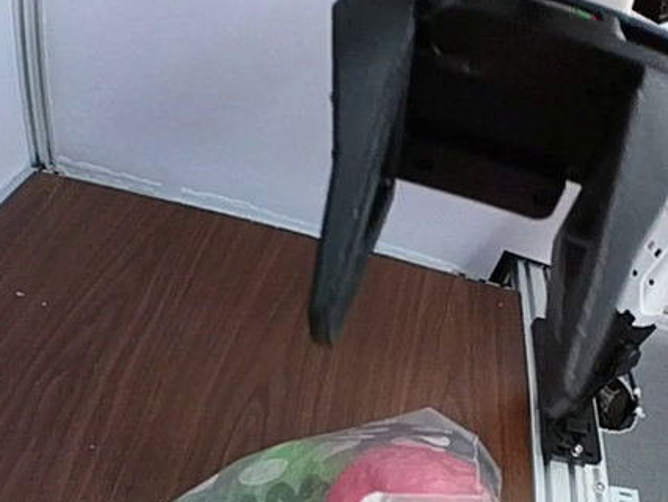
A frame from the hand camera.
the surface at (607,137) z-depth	120mm
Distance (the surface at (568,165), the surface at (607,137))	19mm
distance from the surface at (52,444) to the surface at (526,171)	437mm
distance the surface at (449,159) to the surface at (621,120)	53mm
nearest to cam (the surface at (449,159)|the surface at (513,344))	the surface at (449,159)
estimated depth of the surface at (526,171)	144mm
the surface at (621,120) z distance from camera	110mm
